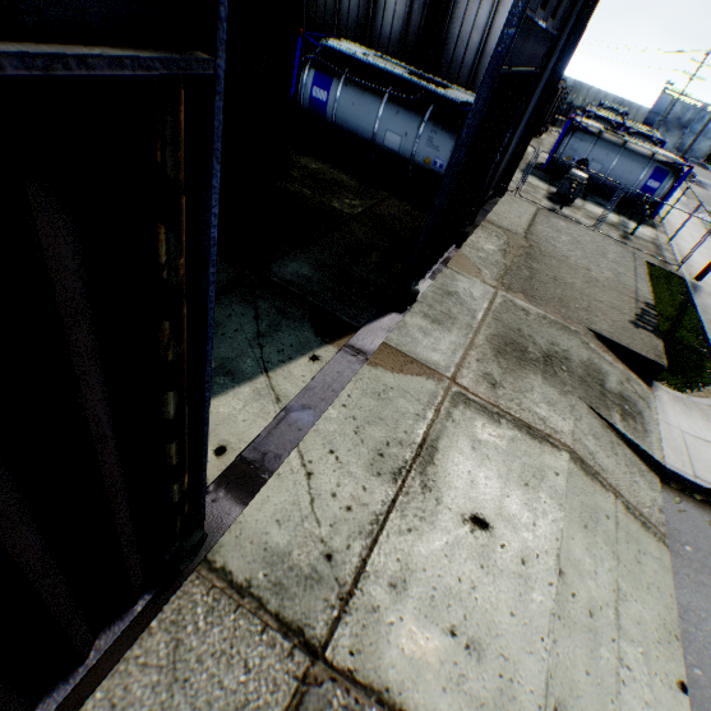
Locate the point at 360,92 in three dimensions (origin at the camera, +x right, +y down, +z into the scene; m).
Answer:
(0.18, -8.58, 13.03)

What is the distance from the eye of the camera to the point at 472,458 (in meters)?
6.18

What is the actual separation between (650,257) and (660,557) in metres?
15.4

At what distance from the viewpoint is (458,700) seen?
404 centimetres

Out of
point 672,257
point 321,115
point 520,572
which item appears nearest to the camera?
point 520,572

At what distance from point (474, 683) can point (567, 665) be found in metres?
1.23

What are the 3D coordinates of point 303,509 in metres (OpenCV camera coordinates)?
(-0.62, 1.84, 4.98)

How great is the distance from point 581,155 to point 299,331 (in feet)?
76.4

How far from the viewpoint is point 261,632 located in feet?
13.3

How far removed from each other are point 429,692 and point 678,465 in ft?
23.3

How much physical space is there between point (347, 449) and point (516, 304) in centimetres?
646

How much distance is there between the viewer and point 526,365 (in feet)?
27.1

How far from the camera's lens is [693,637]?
5.79 meters

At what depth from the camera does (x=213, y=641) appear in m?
3.91

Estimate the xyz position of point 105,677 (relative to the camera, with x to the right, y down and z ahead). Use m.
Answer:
(-2.06, 2.66, 3.56)

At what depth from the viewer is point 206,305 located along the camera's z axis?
7.55 feet

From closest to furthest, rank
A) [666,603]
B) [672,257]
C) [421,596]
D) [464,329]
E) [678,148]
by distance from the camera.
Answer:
1. [421,596]
2. [666,603]
3. [464,329]
4. [672,257]
5. [678,148]

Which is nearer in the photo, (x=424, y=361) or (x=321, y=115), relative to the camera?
(x=424, y=361)

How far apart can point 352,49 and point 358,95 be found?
1953 millimetres

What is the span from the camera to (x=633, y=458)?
781 centimetres

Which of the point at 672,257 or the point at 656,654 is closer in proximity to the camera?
the point at 656,654

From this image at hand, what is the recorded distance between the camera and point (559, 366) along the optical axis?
8.53 metres

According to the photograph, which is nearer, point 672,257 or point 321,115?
point 321,115
